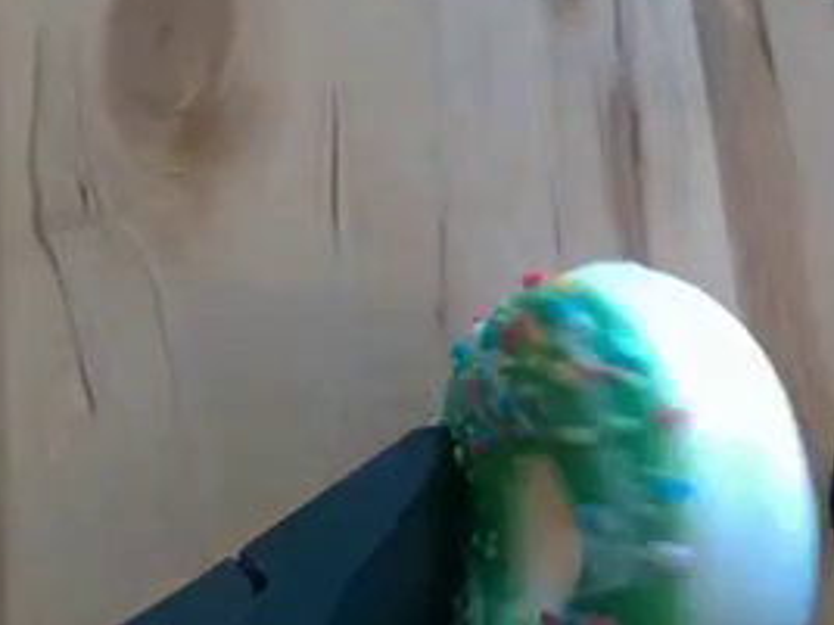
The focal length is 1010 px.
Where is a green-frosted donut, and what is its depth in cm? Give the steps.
Position in the image: (627, 536)
Opposite edges: (469, 544), (821, 547)
Apparent size = sqrt((821 - 469)^2 + (547 - 544)^2) = 352 px
True size: about 3.3 cm
Distance from the camera = focal length * true size / apparent size = 1010 * 3.3 / 352 = 9.5 cm
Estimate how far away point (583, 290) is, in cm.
9.6
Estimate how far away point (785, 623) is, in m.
0.09
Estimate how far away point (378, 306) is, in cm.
11.8
